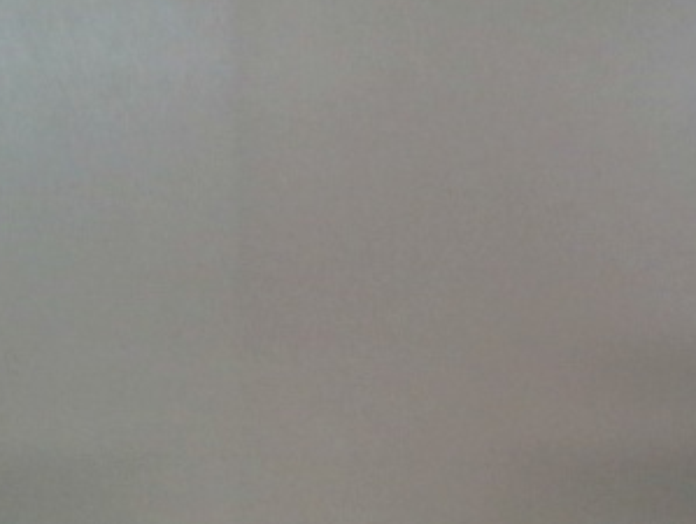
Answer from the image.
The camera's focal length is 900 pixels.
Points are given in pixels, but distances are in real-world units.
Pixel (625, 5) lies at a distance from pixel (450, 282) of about 19 cm.
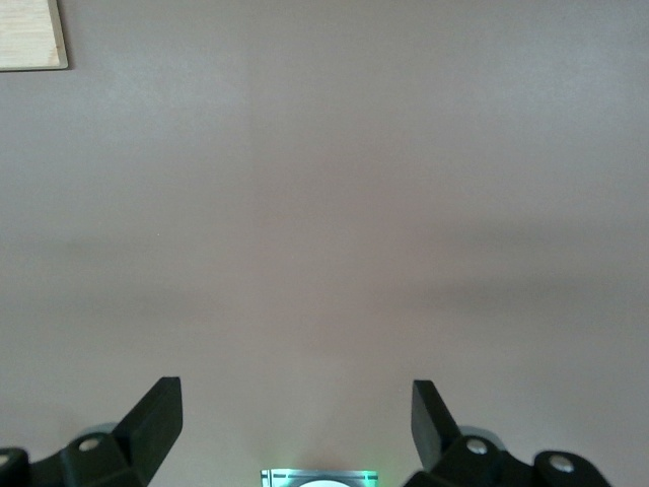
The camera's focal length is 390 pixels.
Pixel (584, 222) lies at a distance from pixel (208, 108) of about 53 cm.
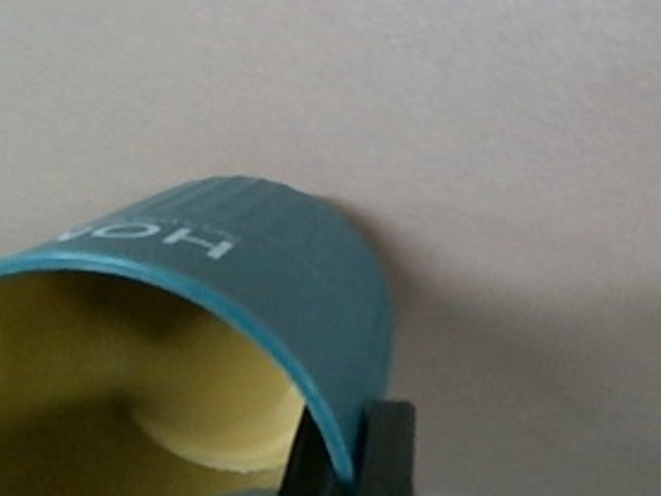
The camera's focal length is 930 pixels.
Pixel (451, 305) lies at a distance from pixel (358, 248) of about 3 cm.
